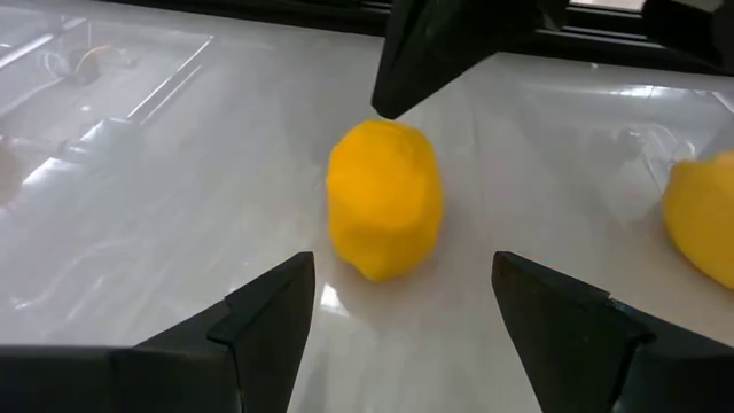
1. Turn the picture a quarter turn clockwise: would the plump orange-yellow lemon-shaped toy fruit seen at [383, 178] be above or below the lemon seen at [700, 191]?
above
2. With a barrier placed midway between the lemon and the plump orange-yellow lemon-shaped toy fruit seen at [383, 178], which side of it in the image, left or right, would the arm reach to grab the plump orange-yellow lemon-shaped toy fruit seen at [383, 178]?
left
